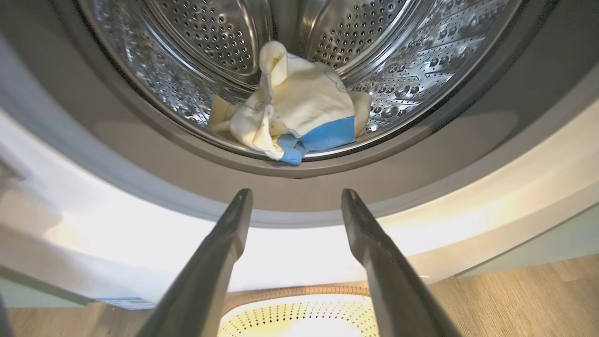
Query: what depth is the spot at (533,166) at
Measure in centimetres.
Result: ~16.8 cm.
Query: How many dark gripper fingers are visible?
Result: There are two dark gripper fingers.
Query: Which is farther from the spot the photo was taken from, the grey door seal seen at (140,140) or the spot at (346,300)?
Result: The spot at (346,300).
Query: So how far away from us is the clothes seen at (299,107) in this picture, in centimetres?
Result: ~25.5 cm.
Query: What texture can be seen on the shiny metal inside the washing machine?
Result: The metal is dotted with many small holes.
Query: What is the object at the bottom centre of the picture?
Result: It is a pale yellow basket.
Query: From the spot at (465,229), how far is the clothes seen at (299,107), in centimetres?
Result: ~21.2 cm.
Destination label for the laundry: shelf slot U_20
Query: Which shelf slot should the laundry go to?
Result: Shelf slot U_20
